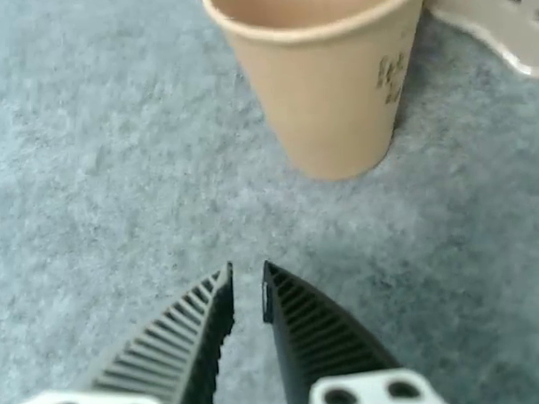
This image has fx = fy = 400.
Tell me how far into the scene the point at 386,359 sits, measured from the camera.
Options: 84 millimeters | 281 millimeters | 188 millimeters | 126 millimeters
84 millimeters
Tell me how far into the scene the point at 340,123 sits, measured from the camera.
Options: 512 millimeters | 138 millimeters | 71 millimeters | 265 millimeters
138 millimeters
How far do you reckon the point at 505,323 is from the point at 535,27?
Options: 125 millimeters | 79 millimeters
125 millimeters
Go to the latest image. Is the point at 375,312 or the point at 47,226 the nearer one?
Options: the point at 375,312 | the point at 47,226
the point at 375,312
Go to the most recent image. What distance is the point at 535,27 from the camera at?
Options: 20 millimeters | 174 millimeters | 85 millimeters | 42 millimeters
174 millimeters
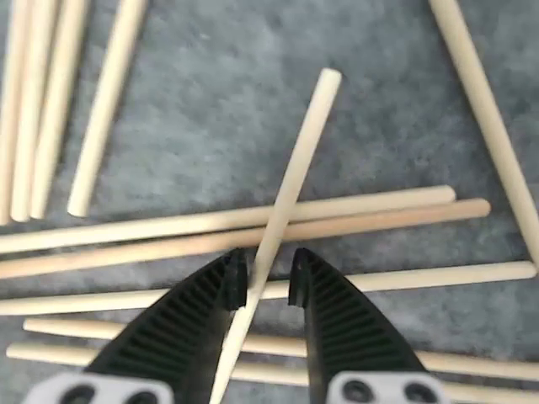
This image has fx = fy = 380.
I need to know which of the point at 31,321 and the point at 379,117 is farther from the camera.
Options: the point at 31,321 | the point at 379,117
the point at 31,321
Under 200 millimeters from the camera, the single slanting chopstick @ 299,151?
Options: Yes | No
Yes
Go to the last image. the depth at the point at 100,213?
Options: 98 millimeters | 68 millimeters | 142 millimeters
142 millimeters
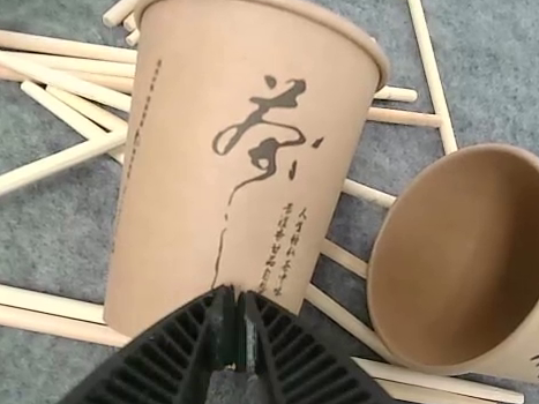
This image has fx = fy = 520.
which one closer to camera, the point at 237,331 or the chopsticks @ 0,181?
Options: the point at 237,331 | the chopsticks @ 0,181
the point at 237,331
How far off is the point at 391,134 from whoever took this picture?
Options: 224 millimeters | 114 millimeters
224 millimeters
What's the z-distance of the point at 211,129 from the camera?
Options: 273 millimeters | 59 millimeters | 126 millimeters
126 millimeters
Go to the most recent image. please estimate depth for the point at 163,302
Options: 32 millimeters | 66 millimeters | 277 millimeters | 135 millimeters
135 millimeters
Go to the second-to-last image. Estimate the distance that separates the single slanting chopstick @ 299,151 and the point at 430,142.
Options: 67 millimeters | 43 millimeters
43 millimeters
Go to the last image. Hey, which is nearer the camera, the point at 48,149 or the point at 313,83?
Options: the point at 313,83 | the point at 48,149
the point at 313,83
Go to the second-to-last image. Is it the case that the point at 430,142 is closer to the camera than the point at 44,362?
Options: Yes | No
Yes
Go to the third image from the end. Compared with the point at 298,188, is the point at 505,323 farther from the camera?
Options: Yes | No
No
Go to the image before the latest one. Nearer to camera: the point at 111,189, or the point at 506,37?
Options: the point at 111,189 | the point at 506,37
the point at 506,37
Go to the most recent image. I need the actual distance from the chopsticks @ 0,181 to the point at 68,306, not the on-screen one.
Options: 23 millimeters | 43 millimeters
43 millimeters
